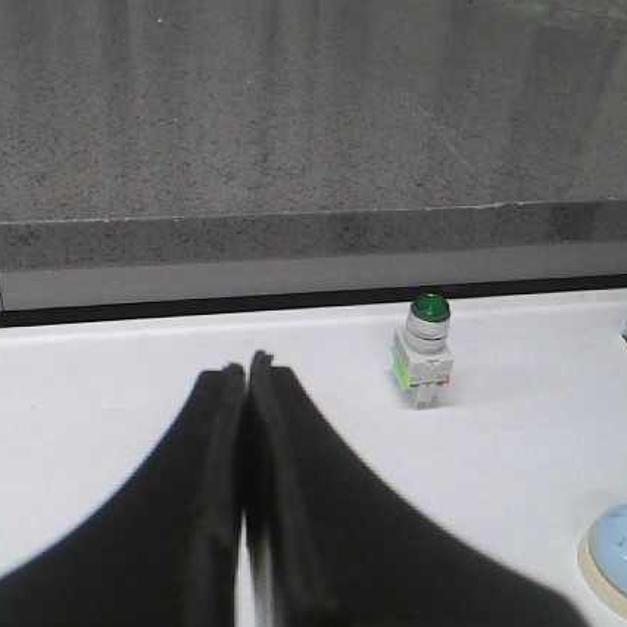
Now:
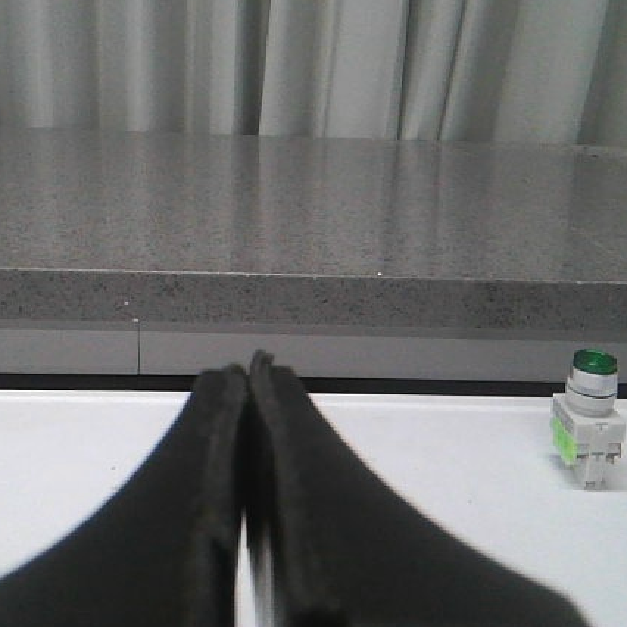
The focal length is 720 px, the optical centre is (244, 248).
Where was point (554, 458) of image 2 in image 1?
[391, 375]
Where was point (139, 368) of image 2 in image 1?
[1, 306]
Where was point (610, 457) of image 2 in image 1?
[438, 383]
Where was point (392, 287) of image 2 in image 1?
[252, 223]
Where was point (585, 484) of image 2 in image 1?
[416, 404]
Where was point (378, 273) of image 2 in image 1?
[240, 209]
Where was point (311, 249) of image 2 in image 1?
[173, 174]
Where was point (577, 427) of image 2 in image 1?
[412, 364]
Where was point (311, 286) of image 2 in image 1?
[171, 227]
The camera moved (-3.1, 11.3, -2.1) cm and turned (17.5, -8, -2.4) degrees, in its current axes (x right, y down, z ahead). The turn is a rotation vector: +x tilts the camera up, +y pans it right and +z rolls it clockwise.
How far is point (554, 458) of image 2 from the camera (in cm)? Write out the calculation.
Match in image 1: (391, 375)
Lens distortion: small
Without the rotation = (391, 375) rotated by (-17.5, 8, 2.4) degrees = (513, 644)
Shift in y = 644 - 458 = 186 px
Pixels from centre = 644 - 248 = 396 px
Depth = (focal length × move down - pixels from centre × move ahead) / shift = (720 × 11.3 - 396 × (-2.1)) / 186 = (8136 - (-831.6)) / 186 = 8967.6 / 186 = 48.2 cm
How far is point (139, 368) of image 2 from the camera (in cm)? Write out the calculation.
Match in image 1: (1, 306)
Lens distortion: small
Without the rotation = (1, 306) rotated by (-17.5, 8, 2.4) degrees = (89, 525)
Shift in y = 525 - 368 = 157 px
Pixels from centre = 525 - 248 = 277 px
Depth = (focal length × move down - pixels from centre × move ahead) / shift = (720 × 11.3 - 277 × (-2.1)) / 157 = (8136 - (-581.7)) / 157 = 8717.7 / 157 = 55.5 cm
